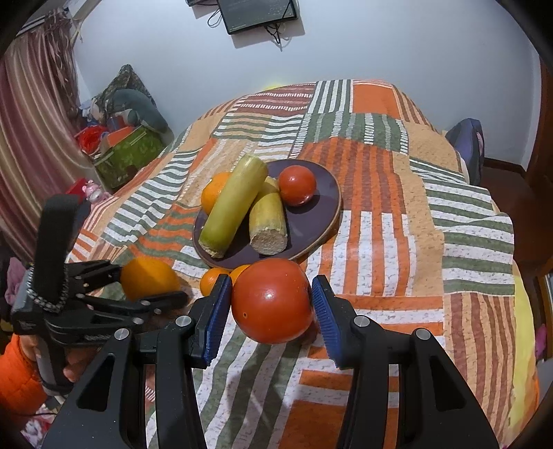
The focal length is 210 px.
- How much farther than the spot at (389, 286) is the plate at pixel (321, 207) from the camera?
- 8.0 centimeters, approximately.
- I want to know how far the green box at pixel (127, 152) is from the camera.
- 118.3 centimeters from the camera.
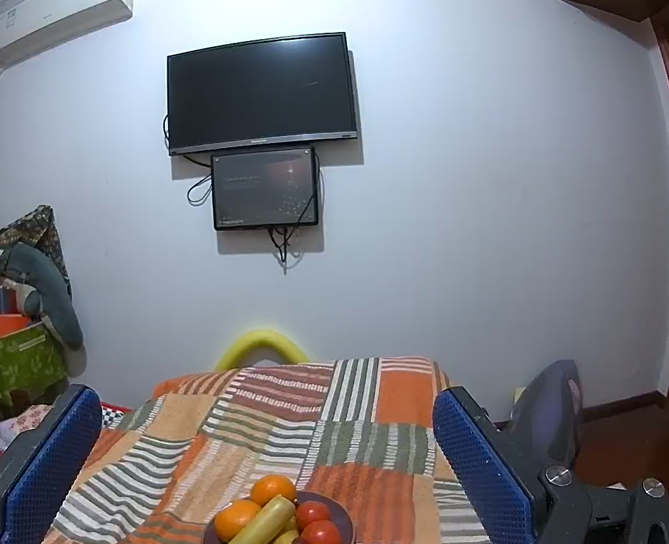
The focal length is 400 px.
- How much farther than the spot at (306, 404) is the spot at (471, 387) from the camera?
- 82.1 centimeters, approximately.
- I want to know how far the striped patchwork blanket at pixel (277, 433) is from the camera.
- 67.3 centimeters from the camera.
